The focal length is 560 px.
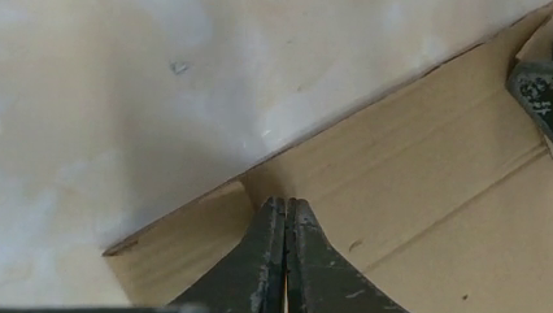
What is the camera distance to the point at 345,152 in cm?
15.9

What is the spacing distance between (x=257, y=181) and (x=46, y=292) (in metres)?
0.059

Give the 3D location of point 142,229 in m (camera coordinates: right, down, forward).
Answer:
(-0.034, 0.018, 0.142)

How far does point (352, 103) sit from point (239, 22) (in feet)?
0.132

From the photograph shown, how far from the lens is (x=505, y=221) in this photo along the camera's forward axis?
19.4 cm

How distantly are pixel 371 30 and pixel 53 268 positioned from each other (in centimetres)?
10.1

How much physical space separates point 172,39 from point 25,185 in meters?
0.047

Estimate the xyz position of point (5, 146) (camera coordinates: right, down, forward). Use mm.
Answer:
(-59, -2, 124)

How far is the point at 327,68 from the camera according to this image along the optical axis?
5.89 inches

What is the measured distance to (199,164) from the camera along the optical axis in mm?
143

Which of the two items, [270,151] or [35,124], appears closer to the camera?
[35,124]

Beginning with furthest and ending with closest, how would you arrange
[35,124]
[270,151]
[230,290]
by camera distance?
[270,151]
[35,124]
[230,290]

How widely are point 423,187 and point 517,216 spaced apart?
4.5 cm

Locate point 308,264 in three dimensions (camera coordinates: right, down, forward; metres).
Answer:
(0.005, 0.018, 0.097)

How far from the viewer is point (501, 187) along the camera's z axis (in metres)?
0.189

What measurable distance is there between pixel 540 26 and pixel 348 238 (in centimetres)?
9.1

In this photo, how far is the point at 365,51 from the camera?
0.501 feet

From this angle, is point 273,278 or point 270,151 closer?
point 273,278

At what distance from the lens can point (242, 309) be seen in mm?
78

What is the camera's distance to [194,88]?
137 mm

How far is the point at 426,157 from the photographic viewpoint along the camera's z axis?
17.1 cm

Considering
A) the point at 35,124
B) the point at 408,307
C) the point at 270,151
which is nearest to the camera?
the point at 35,124

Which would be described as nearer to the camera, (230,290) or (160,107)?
(230,290)
